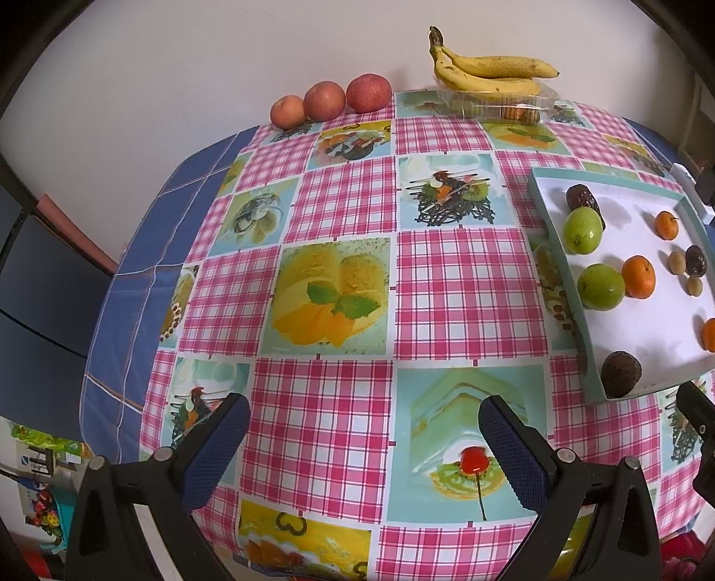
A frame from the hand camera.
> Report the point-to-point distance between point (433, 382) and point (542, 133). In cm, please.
As the crow flies, point (433, 382) to point (542, 133) is 38.1 cm.
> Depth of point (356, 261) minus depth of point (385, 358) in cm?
Point (356, 261) is farther from the camera than point (385, 358) by 5.2 cm.
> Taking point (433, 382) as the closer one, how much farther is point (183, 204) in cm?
How much farther point (183, 204) is than point (433, 382) from the camera: 25.0 cm.
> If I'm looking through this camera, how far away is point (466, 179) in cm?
Looking through the camera, point (466, 179) is about 27.3 cm away.
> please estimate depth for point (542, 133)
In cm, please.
In camera coordinates, point (542, 133) has a depth of 28.5 cm.
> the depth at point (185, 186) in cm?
The depth of point (185, 186) is 47.8 cm.
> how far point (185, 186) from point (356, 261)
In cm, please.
A straight line from point (185, 186) to point (356, 261) would be 47.4 cm long.
